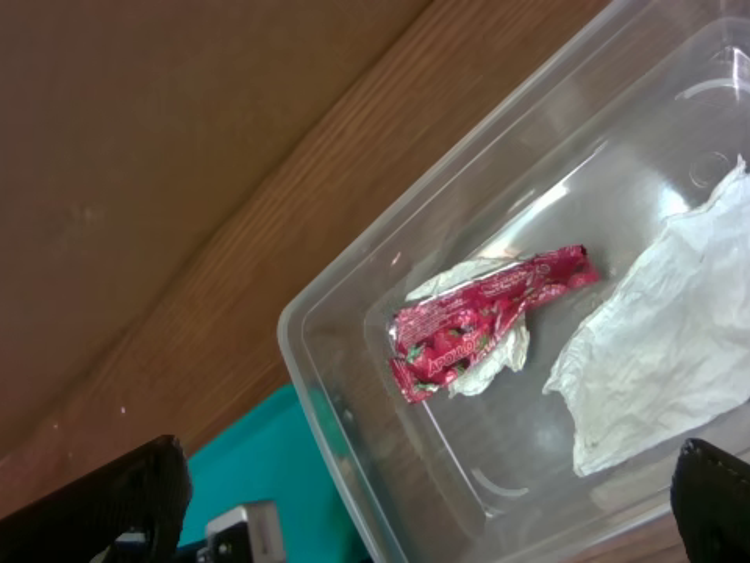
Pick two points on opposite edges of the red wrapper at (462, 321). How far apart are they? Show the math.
Real size ≈ 13.7 cm
Endpoints: (391, 368), (580, 246)
Apparent size = √((580 - 391)² + (368 - 246)²) = 225 px
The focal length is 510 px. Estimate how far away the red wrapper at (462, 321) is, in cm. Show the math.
Depth = focal length · real size / apparent size = 510 · 13.7 / 225 = 31.1 cm
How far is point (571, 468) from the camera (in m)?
0.316
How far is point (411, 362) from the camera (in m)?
0.318
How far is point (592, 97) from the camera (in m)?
0.293
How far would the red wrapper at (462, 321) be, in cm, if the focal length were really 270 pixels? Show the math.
Depth = focal length · real size / apparent size = 270 · 13.7 / 225 = 16.4 cm
